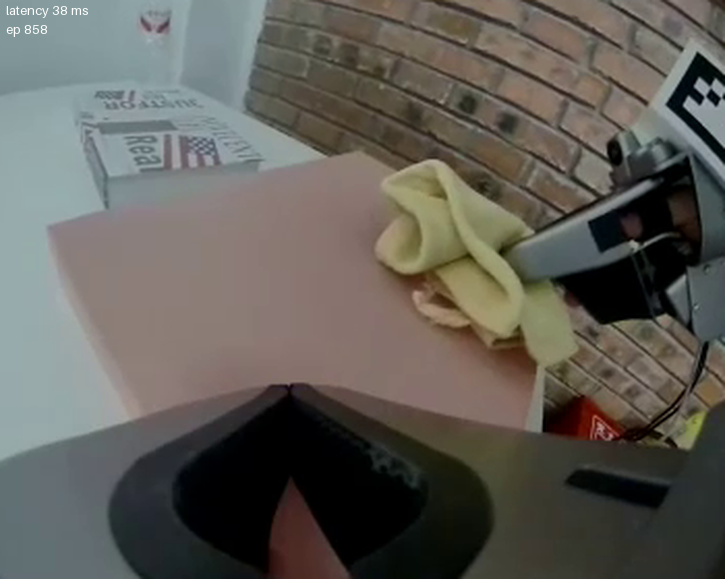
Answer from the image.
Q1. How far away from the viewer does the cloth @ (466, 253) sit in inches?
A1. 7.6 in

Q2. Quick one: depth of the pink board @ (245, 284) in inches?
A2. 5.7 in

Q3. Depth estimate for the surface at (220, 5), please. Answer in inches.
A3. 17.6 in

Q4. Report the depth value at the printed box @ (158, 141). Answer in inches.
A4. 9.6 in

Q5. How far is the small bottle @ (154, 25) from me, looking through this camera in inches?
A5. 13.8 in

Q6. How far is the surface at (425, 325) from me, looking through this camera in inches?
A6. 7.2 in

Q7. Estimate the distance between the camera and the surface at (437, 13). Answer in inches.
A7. 17.4 in

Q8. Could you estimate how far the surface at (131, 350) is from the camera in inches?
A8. 4.2 in

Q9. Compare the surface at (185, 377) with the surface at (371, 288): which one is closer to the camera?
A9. the surface at (185, 377)

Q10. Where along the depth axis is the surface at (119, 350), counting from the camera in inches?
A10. 4.1 in

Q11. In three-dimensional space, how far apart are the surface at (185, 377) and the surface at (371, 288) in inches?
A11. 4.3 in

